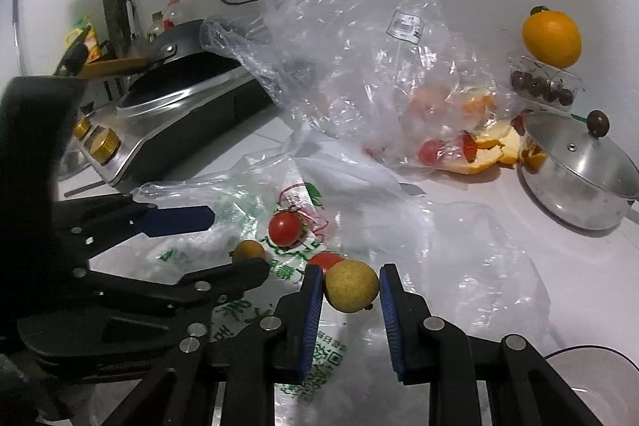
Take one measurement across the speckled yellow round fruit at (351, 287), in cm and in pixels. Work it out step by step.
Real size ≈ 2.3 cm
Edge pixels: (351, 259), (351, 312)
Apparent size = 312 - 259 = 53 px
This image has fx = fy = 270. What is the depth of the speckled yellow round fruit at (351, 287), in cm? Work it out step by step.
Distance = focal length × real size / apparent size = 270 × 2.3 / 53 = 11.7 cm
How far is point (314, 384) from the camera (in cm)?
13.4
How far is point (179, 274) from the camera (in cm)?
19.0
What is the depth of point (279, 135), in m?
0.358
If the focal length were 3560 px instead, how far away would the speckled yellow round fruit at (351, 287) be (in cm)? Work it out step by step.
Distance = focal length × real size / apparent size = 3560 × 2.3 / 53 = 154.5 cm
